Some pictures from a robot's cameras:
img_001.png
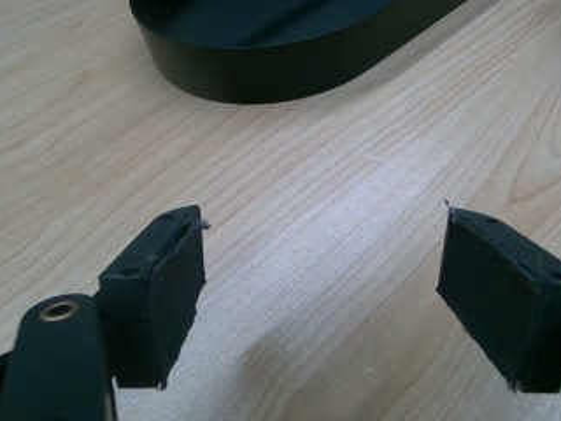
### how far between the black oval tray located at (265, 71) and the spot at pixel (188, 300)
Around 12.5 centimeters.

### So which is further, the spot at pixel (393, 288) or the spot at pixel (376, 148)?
The spot at pixel (376, 148).

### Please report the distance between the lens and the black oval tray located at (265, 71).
Around 17.7 centimeters.

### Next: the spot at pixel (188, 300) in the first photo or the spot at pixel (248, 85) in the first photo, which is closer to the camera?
The spot at pixel (188, 300) in the first photo.

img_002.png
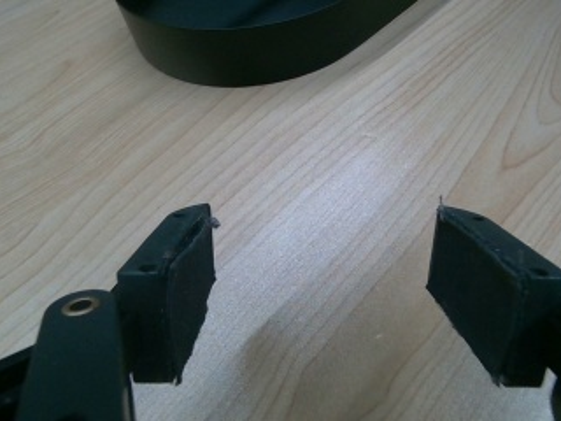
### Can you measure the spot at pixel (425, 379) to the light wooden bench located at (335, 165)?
Around 8.5 centimeters.

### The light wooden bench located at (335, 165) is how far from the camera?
Around 15.7 centimeters.

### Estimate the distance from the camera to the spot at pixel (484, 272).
Around 7.6 centimeters.

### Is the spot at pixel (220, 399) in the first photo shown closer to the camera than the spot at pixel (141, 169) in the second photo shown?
Yes.

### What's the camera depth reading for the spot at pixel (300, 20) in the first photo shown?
Around 22.7 centimeters.

